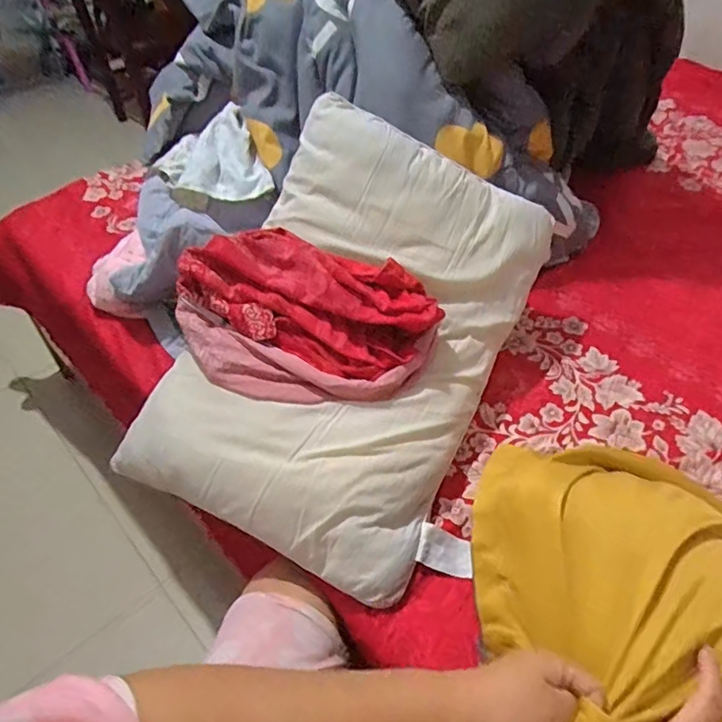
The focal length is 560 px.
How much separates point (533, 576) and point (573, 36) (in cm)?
85.0

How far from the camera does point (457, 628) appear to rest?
25.07 inches

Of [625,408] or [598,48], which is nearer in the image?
[625,408]

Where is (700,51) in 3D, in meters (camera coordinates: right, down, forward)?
(0.899, -0.821, 1.494)

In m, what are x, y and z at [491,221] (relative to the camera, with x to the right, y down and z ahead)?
(0.190, -0.204, 0.822)

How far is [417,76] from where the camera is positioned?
0.870 m

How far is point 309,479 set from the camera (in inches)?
25.91

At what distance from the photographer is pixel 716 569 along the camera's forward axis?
1.593 ft

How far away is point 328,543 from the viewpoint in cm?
64.5

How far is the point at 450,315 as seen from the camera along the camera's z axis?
2.574 ft

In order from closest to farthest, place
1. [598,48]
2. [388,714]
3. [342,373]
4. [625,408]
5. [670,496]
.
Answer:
[388,714] < [670,496] < [342,373] < [625,408] < [598,48]

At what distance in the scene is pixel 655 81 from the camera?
1.004m

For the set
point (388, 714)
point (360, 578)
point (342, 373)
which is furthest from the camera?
point (342, 373)

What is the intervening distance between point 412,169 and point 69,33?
83.82 inches

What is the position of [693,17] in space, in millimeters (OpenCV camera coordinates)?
(854, -884, 1449)

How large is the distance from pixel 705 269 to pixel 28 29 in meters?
2.415

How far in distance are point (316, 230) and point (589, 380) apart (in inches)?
19.02

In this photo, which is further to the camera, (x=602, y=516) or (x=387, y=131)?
(x=387, y=131)

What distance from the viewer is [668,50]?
3.187 feet

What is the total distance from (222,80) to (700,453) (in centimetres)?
98.1

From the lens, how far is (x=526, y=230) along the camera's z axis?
0.833 metres

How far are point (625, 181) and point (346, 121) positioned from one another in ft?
2.420

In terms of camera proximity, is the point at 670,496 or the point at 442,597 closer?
the point at 670,496
